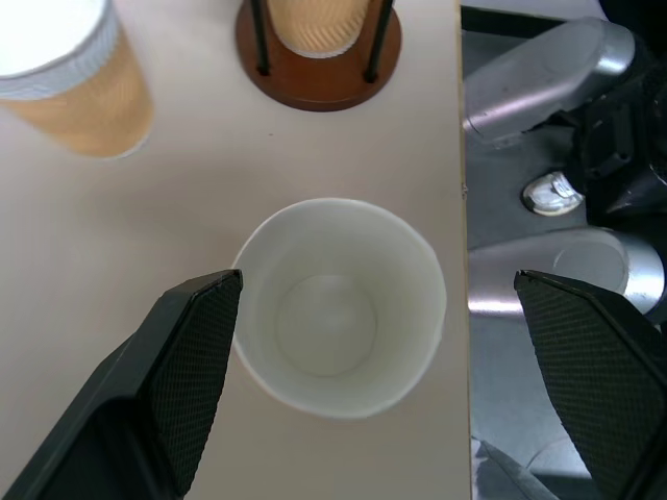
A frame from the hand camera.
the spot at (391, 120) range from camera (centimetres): 26.4
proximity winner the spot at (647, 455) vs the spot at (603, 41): spot at (647, 455)
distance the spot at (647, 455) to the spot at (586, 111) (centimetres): 41.9
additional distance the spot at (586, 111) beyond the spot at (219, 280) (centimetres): 30.0
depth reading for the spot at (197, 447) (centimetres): 7.4
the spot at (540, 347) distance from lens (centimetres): 9.4
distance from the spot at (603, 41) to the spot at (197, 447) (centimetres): 44.5
